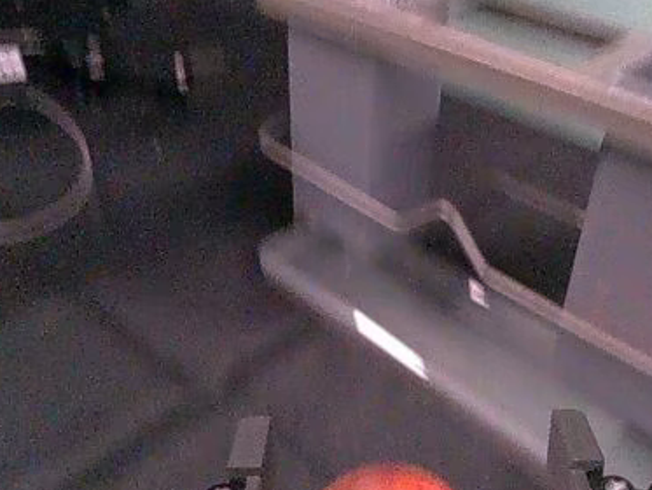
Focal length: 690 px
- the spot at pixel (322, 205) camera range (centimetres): 33.2
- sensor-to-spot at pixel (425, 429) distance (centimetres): 29.9
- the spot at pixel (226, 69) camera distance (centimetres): 60.4
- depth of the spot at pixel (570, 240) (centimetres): 41.0
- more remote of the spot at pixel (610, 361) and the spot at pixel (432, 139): spot at pixel (432, 139)
